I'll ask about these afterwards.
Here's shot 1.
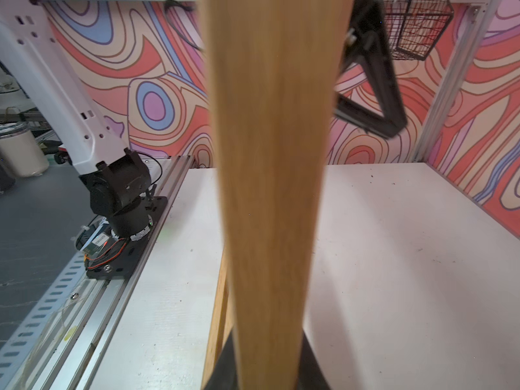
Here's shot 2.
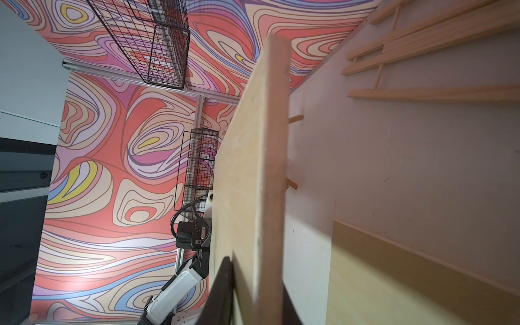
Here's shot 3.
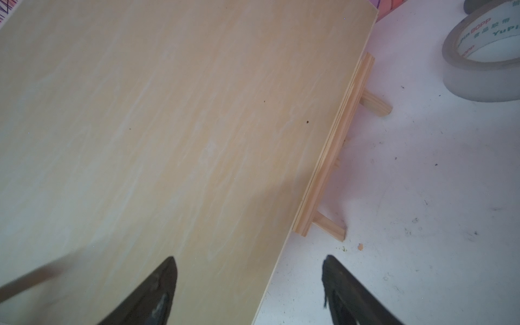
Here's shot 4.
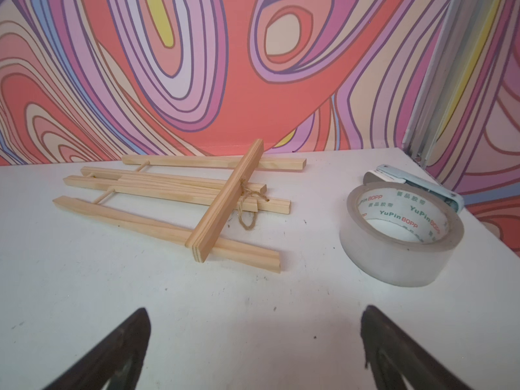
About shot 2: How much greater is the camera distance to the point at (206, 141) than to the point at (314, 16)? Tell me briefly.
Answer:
Roughly 461 millimetres farther from the camera.
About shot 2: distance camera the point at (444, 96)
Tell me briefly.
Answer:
Somewhere near 230 millimetres.
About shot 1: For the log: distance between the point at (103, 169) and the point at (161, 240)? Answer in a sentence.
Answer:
It's about 155 millimetres.
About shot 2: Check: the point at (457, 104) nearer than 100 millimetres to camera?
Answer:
No.
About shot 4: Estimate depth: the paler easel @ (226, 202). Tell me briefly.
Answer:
Estimated at 252 millimetres.
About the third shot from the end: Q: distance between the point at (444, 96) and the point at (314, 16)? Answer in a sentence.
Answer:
That's roughly 345 millimetres.
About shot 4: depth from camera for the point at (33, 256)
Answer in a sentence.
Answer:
I'd say 259 millimetres.
